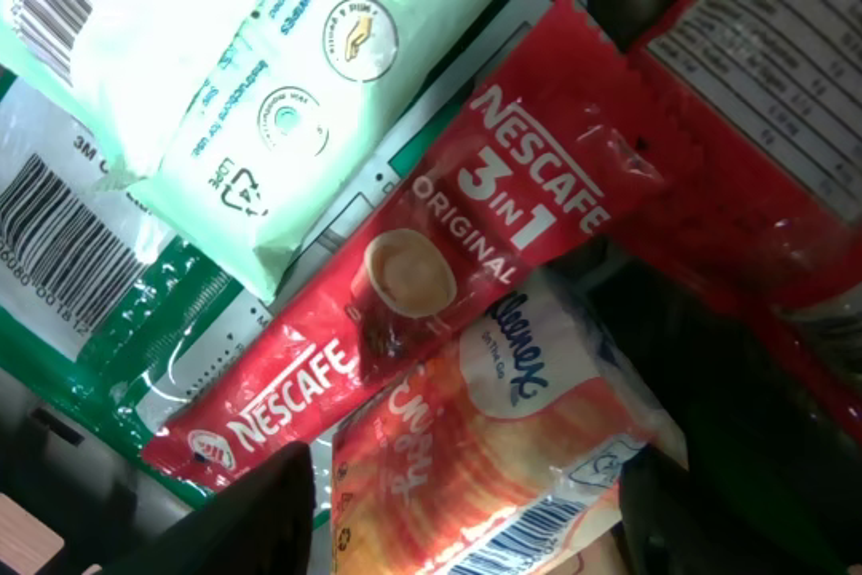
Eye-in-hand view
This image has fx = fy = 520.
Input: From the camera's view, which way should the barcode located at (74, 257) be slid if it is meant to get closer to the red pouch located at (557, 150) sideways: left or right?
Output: right
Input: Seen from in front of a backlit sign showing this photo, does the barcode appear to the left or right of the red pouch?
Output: left
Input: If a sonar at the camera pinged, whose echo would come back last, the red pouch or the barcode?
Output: the barcode
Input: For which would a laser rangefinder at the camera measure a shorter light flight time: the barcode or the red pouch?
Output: the red pouch
